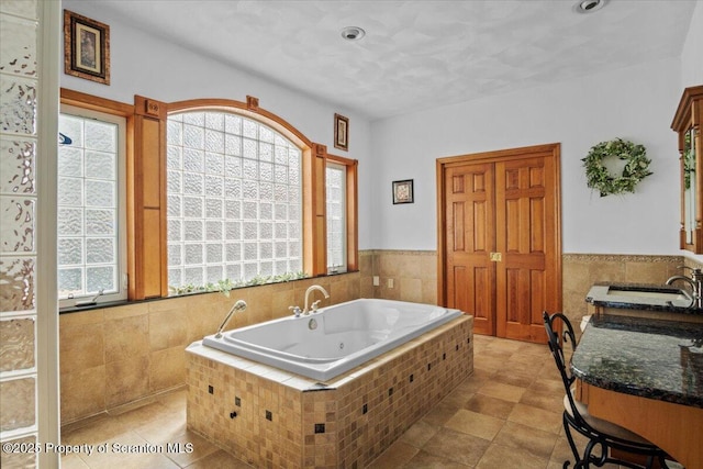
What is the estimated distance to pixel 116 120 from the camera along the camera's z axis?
2711mm

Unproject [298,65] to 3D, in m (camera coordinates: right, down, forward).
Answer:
(-0.47, -1.50, 3.39)

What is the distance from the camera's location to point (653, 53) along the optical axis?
10.6 feet

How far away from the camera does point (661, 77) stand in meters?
3.40

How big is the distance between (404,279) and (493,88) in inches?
95.8

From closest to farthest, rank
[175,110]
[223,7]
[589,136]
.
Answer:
[223,7] → [175,110] → [589,136]

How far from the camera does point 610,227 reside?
3635mm

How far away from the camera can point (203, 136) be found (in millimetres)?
3283

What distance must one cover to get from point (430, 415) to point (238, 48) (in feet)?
10.1

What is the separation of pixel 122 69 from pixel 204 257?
1514mm

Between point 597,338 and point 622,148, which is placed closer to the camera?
point 597,338

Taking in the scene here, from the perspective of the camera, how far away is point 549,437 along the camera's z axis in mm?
2217

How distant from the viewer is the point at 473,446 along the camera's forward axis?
2.14 metres

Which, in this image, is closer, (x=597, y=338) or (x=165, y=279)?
(x=597, y=338)

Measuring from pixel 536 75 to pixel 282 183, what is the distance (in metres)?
2.72

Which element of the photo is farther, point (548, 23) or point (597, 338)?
point (548, 23)

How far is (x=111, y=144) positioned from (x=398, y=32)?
2229 mm

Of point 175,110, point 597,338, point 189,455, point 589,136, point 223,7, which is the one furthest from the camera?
point 589,136

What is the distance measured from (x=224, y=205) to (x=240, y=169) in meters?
0.40

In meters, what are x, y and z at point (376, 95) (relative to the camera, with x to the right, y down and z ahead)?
(0.27, -1.53, 4.18)

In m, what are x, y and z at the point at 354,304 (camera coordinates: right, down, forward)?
(0.03, 0.69, 3.76)

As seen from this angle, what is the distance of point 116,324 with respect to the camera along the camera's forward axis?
2576 mm

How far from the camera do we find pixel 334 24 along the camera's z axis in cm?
274
